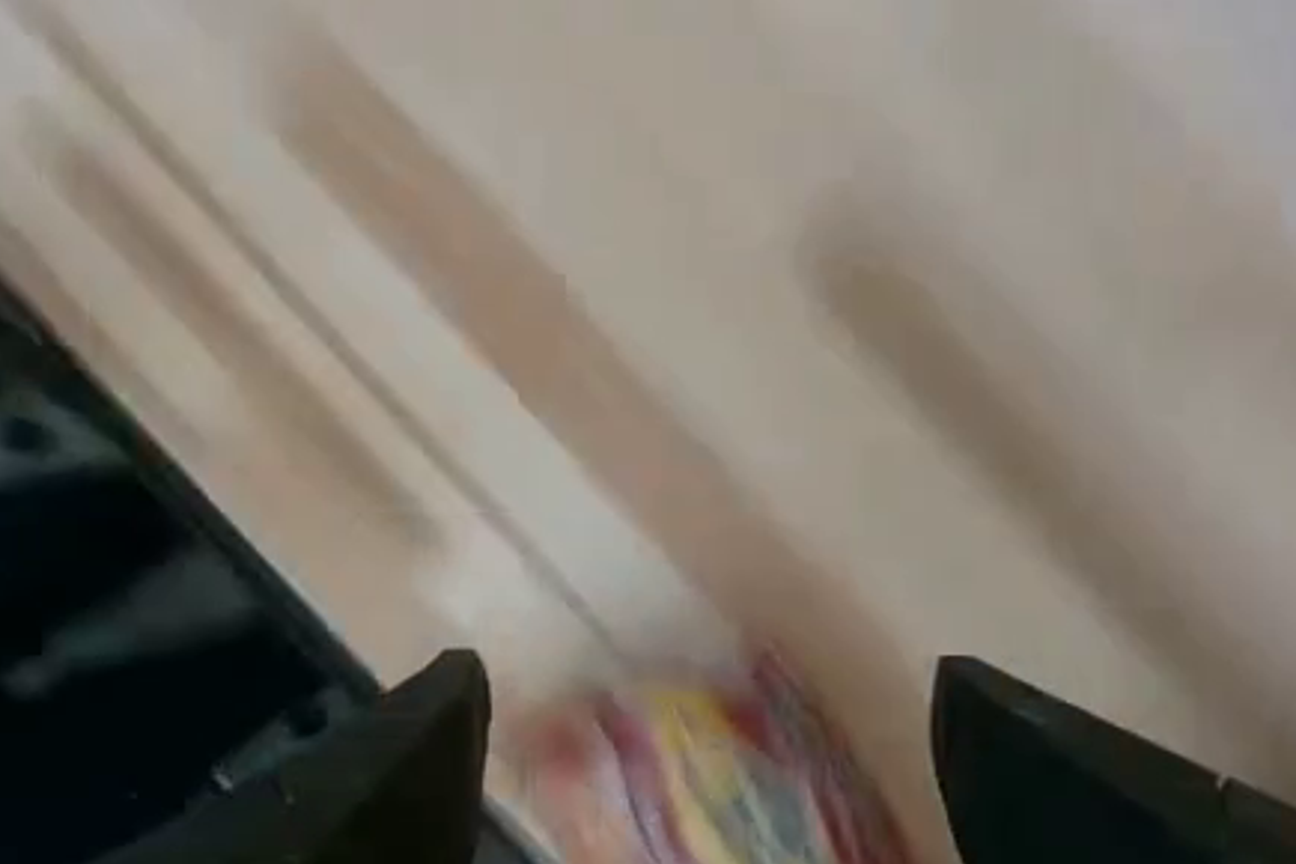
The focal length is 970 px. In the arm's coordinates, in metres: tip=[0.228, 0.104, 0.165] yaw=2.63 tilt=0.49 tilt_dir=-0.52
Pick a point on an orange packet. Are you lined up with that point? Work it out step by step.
Orange packet: at (749, 838)
Going straight down, the gripper lands at: (975, 400)
Error right in the image ≈ -0.046 m
Error up in the image ≈ -0.138 m
Image right, in the arm's axes = (cos(yaw), sin(yaw)) = (cos(2.63), sin(2.63)) = (-0.872, 0.490)
Image up, in the arm's axes = (-sin(yaw), cos(yaw)) = (-0.490, -0.872)
Move = error right × image right + error up × image up = -0.046 × (-0.872, 0.490) + (-0.138) × (-0.490, -0.872) = (0.108, 0.098) m
New position = tip + move = (0.228, 0.104) + (0.108, 0.098) = (0.336, 0.202) m
Distance to move = √(0.108² + 0.098²) = 0.146 m
Lined up (within 0.02 m)? 0.146 ≥ 0.02, so no
